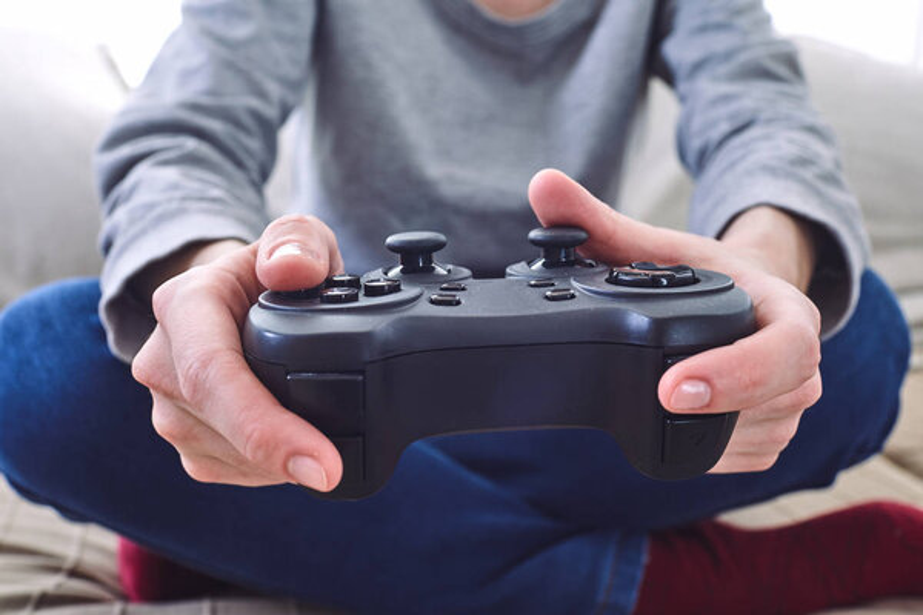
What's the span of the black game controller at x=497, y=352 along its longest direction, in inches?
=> 5.9 in.
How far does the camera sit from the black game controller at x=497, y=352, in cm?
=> 37.8 cm.
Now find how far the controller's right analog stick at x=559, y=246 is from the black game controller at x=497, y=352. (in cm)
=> 5.9 cm.
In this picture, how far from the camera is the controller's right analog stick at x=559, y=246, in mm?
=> 420 mm.
